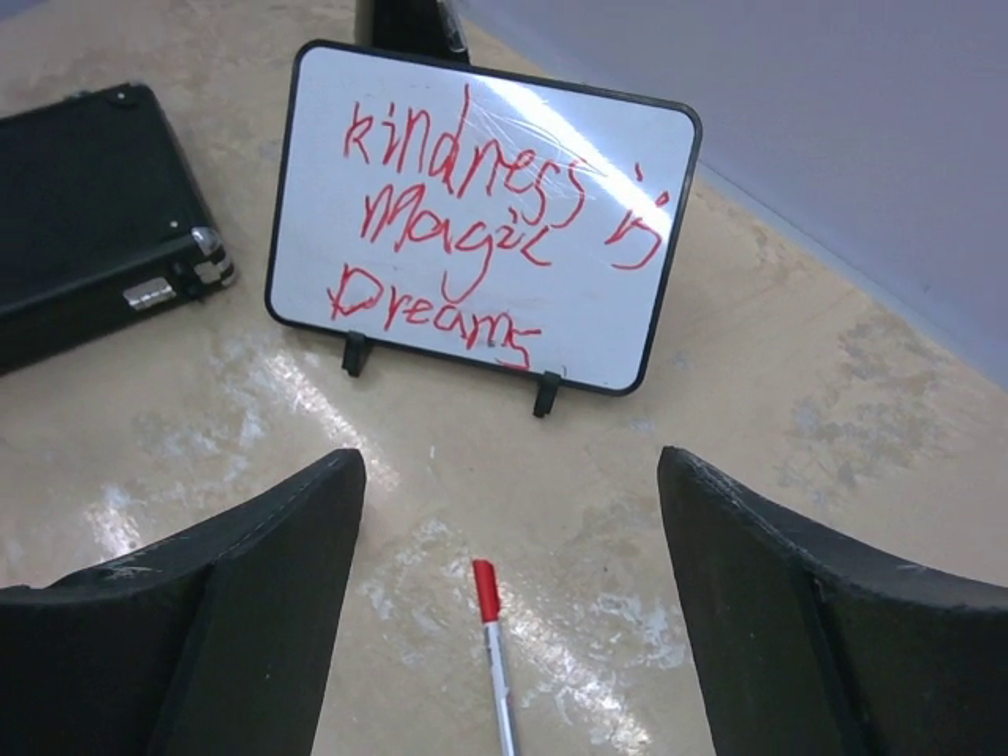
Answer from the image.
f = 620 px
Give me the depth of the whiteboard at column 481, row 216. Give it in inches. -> About 17.8 inches.
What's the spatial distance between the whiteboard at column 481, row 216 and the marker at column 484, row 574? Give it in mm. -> About 254 millimetres.
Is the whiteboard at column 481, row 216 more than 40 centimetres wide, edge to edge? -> No.
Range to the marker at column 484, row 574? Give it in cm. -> About 42.3 centimetres.
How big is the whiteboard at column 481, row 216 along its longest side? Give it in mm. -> About 294 millimetres.
